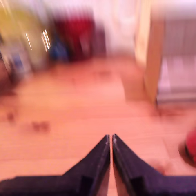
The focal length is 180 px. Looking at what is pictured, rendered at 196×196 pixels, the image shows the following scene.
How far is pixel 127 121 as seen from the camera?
1.108 feet

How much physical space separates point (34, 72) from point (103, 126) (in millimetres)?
311

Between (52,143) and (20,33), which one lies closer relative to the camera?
(52,143)

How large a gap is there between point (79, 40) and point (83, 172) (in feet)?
1.905

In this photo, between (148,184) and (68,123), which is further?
(68,123)

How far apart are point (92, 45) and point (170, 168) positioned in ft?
1.585

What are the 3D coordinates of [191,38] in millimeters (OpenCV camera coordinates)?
(154, -98, 302)

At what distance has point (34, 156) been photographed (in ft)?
0.944

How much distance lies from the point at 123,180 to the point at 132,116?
27.0 cm

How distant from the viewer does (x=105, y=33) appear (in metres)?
0.622

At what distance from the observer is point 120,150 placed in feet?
0.331

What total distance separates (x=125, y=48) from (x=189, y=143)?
0.451 meters

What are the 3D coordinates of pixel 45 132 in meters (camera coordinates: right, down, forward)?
(-0.093, 0.061, 0.330)

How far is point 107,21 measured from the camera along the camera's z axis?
60.5 cm

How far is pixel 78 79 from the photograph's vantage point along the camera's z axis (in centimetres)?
48.4

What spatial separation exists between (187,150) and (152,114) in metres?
0.095

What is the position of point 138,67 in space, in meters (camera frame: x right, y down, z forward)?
(0.116, -0.088, 0.523)

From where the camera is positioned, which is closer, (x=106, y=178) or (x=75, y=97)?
(x=106, y=178)

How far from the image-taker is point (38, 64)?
558 millimetres

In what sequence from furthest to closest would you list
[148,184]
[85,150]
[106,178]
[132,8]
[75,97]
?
1. [132,8]
2. [75,97]
3. [85,150]
4. [106,178]
5. [148,184]

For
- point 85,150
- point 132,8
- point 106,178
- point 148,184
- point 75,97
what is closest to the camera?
point 148,184

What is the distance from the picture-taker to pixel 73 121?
350mm

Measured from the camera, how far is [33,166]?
0.273 meters
